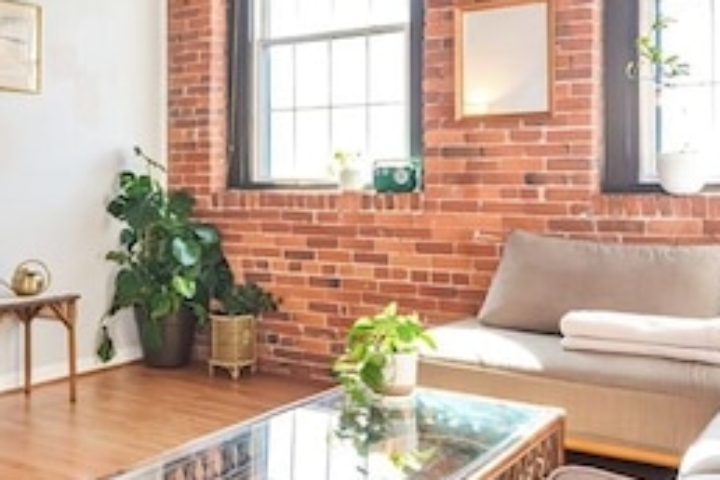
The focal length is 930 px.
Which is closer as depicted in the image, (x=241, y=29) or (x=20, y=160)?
(x=20, y=160)

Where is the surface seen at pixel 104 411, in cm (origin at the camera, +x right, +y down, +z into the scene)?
(-117, 78, 415)

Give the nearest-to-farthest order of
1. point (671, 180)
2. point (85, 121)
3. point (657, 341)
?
point (657, 341), point (671, 180), point (85, 121)

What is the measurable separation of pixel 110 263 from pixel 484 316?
2.15 metres

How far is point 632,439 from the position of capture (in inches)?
130

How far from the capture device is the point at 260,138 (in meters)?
5.36

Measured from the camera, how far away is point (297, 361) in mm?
5056

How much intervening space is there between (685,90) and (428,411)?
2.28 metres

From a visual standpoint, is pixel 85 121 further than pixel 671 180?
Yes

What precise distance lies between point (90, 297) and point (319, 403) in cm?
253

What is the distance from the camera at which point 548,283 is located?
156 inches

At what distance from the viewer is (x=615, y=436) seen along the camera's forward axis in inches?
131

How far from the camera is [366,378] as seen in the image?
8.77ft

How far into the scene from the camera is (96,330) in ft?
16.4

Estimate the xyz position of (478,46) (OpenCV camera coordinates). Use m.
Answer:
(0.54, -0.91, 4.52)

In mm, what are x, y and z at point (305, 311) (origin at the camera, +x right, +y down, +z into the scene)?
(-304, 378, 5021)

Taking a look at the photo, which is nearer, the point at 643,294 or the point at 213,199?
the point at 643,294

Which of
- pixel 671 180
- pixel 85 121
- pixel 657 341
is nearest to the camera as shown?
pixel 657 341

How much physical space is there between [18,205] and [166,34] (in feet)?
4.98

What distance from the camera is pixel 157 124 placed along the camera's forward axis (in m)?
5.41

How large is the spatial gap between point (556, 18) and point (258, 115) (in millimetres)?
1773

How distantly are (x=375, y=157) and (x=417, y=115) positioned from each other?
0.33 metres

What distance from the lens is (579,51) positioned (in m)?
4.32
